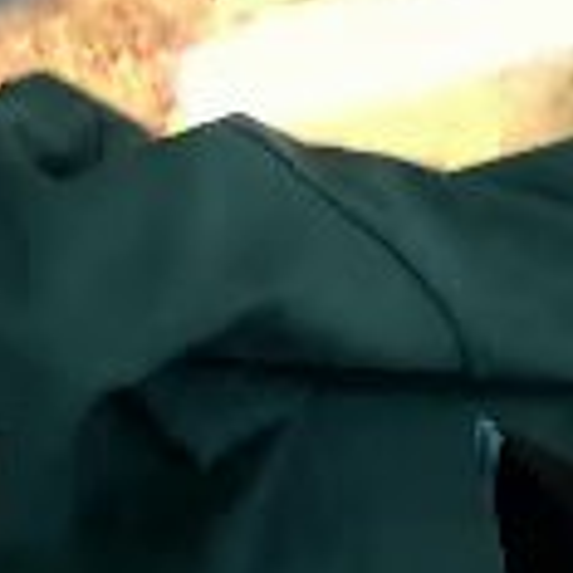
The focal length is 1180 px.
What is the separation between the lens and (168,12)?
1.032ft

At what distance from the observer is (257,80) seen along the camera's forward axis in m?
0.315

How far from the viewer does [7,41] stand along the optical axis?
1.015 ft

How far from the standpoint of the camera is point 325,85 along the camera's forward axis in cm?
31.6

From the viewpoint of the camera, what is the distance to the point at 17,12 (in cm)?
31.0

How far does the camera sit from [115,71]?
31.2cm
